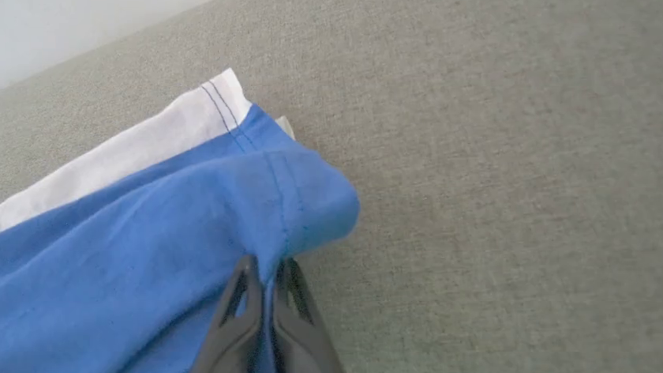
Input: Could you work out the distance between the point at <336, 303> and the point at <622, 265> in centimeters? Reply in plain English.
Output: In the real scene, the point at <336, 303> and the point at <622, 265> are separated by 9 cm, point to point.
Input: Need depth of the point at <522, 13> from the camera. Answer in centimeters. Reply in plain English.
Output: In camera coordinates, the point at <522, 13> has a depth of 21 cm.
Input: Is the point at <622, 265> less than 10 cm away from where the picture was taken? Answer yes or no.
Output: No
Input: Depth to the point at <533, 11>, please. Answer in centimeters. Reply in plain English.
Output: From the lens, the point at <533, 11> is about 21 cm away.
